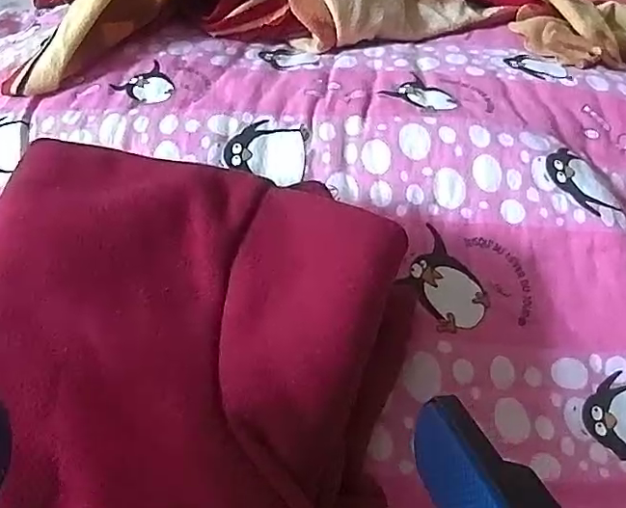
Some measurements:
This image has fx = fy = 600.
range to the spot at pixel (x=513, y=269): 29.7 centimetres
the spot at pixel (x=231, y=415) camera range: 18.9 centimetres
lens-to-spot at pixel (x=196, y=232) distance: 24.9 centimetres
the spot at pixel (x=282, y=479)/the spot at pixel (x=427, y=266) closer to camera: The spot at pixel (x=282, y=479)
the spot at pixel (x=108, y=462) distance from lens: 17.1 centimetres
